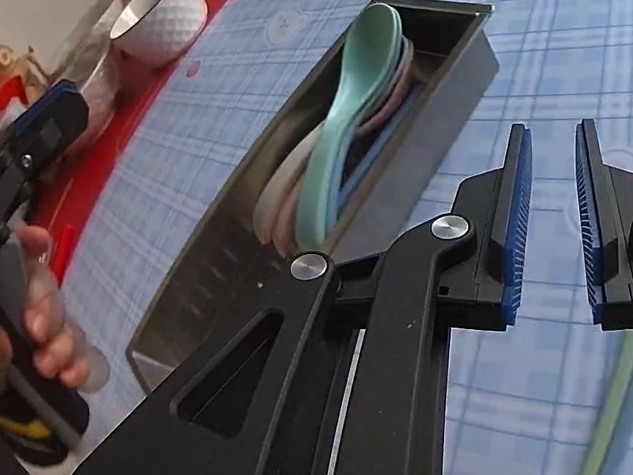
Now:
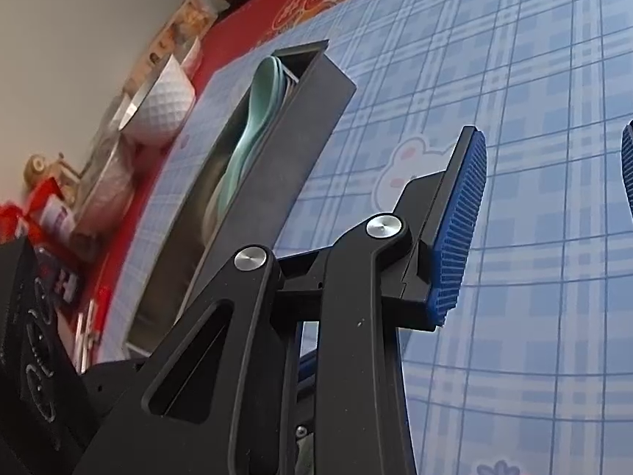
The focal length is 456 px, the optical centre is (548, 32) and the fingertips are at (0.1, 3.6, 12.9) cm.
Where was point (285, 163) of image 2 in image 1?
[419, 158]
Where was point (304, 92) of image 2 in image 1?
[456, 67]
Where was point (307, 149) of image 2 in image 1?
[440, 140]
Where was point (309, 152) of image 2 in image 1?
[440, 144]
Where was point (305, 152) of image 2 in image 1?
[437, 144]
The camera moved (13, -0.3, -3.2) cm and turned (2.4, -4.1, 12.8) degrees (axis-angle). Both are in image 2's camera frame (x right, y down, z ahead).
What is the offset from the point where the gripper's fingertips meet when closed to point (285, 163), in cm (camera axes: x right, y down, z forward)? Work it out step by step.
In image 1: (419, 158)
Lens distortion: too large to triangulate
Depth ~ 23.7 cm
Right of the camera ~ -16.1 cm
Down from the camera ~ 8.1 cm
Offset = (right, down, depth) - fingertips = (-16.1, 8.1, 23.7) - (0.1, 3.6, 12.9) = (-16.2, 4.5, 10.8) cm
Is that point where the fingertips would close? no
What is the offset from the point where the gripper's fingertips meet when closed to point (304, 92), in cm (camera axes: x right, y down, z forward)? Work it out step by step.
In image 1: (456, 67)
Lens distortion: too large to triangulate
Depth ~ 25.6 cm
Right of the camera ~ -15.4 cm
Down from the camera ~ 3.8 cm
Offset = (right, down, depth) - fingertips = (-15.4, 3.8, 25.6) - (0.1, 3.6, 12.9) = (-15.5, 0.2, 12.7) cm
Is that point where the fingertips would close? no
